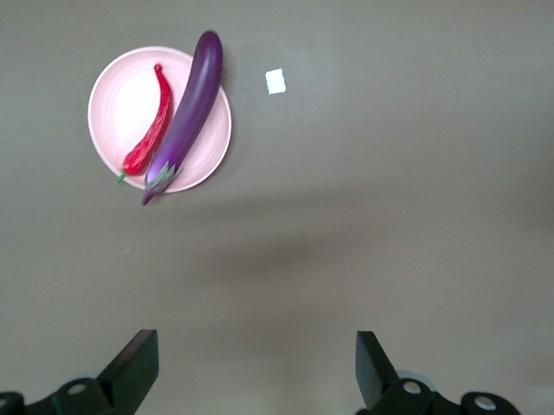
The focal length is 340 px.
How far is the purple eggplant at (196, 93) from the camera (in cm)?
45.1
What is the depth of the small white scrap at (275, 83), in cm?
48.8
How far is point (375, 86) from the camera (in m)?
0.495
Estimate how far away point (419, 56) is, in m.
0.488
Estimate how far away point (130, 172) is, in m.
0.473
